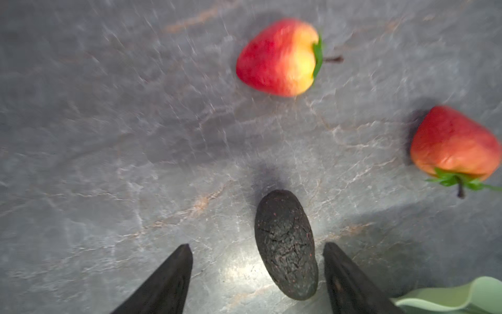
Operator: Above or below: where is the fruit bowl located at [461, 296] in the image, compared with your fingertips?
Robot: The fruit bowl located at [461, 296] appears below the fingertips in the image.
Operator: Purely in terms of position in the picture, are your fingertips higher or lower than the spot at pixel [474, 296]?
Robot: In the picture, the fingertips appear higher than the spot at pixel [474, 296].
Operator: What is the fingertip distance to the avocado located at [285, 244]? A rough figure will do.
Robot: Estimated at 0.05 m.
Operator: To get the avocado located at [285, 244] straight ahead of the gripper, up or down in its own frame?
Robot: Move down.
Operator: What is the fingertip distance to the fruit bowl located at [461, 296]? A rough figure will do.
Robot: Estimated at 0.17 m.
